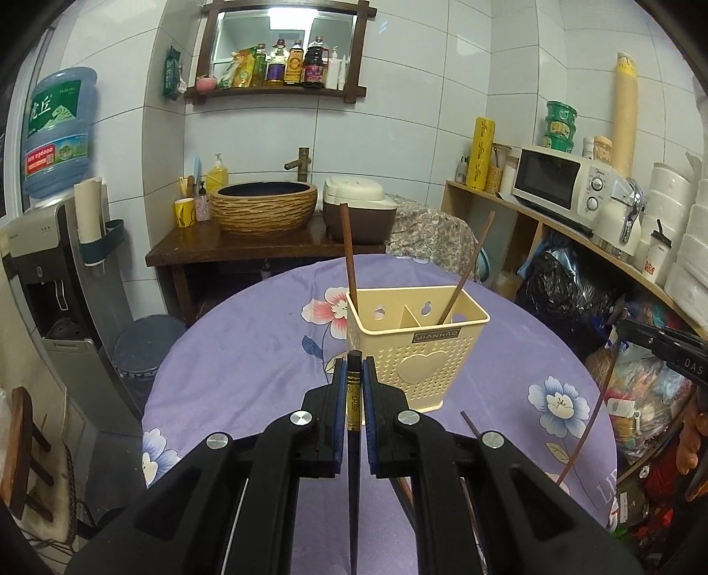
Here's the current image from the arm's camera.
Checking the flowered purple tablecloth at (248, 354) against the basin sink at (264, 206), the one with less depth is the flowered purple tablecloth.
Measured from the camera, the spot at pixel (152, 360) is 63.0cm away.
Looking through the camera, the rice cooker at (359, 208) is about 74.7cm away.
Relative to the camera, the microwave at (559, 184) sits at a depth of 72.5cm.
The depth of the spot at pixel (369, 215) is 76.8cm.
